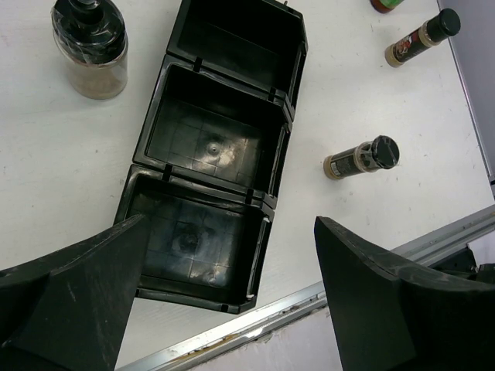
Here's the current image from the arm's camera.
(1) Does the black tray at (205, 256) appear on the right-hand side relative to the gripper? Reply YES or NO.
Solution: NO
(2) The black-topped jar at (90, 35), relative to the gripper: left side or right side?
Solution: left
(3) How far forward must the end effector still travel before its fingertips draw level with the black tray at (205, 256)? Report lengths in cm. Just the number.
Solution: 9.2
(4) From the fingertips, how far forward (along the gripper axis) is the black-topped jar at (90, 35)? Report lengths in cm. Just the number.
Solution: 18.0
